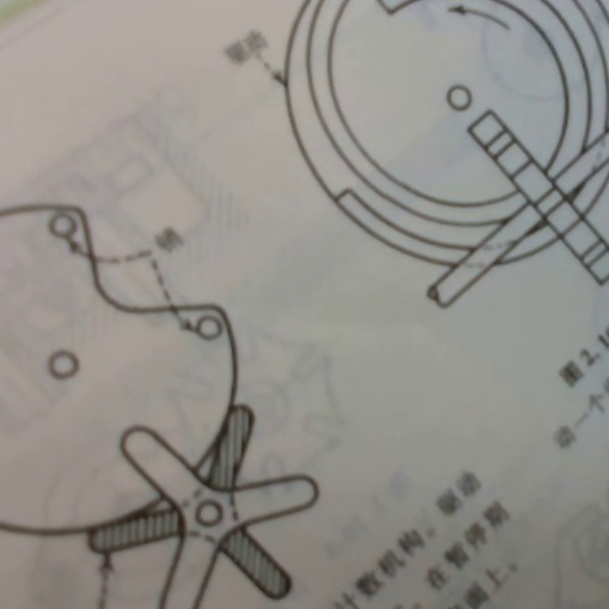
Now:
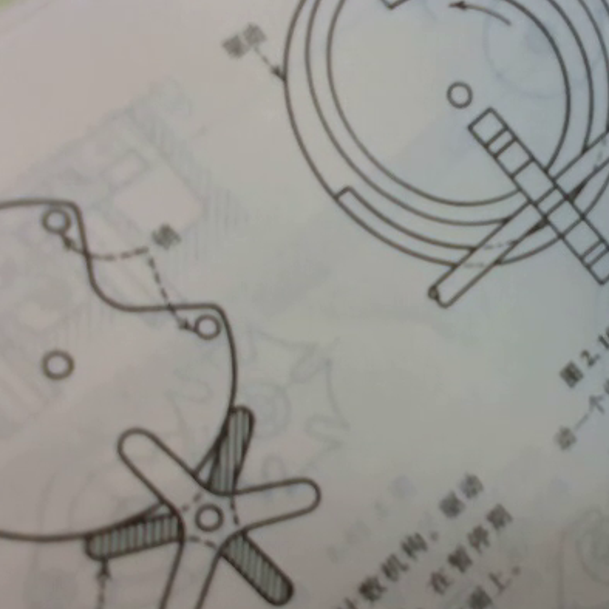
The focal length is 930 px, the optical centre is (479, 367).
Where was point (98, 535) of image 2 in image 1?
[101, 529]
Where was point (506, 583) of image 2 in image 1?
[503, 579]
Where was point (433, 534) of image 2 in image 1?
[430, 530]
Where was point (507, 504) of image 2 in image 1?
[504, 502]
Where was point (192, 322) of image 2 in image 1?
[194, 322]
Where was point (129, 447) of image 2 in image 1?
[131, 444]
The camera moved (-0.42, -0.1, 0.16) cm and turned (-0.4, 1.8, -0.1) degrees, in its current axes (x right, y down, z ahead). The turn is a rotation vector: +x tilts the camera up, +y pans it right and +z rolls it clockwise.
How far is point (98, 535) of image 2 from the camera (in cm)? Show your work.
Same point in image 1: (101, 529)
Lens distortion: small
Without the rotation = (101, 529) rotated by (0.4, -1.8, 0.1) degrees = (67, 524)
Parallax in x = 67 - 98 = -31 px
Pixels from centre = 67 - 479 = -412 px
Depth = (focal length * move right - pixels from centre * move ahead) / parallax = (930 * (-0.42) - (-412) * 0.16) / (-31) = (-390.6 - (-65.92)) / (-31) = -324.68 / (-31) = 10.5 cm
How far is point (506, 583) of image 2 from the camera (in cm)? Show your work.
Same point in image 1: (503, 579)
Lens distortion: small
Without the rotation = (503, 579) rotated by (0.4, -1.8, 0.1) degrees = (473, 572)
Parallax in x = 473 - 506 = -33 px
Pixels from centre = 473 - 479 = -6 px
Depth = (focal length * move right - pixels from centre * move ahead) / parallax = (930 * (-0.42) - (-6) * 0.16) / (-33) = (-390.6 - (-0.96)) / (-33) = -389.64 / (-33) = 11.8 cm
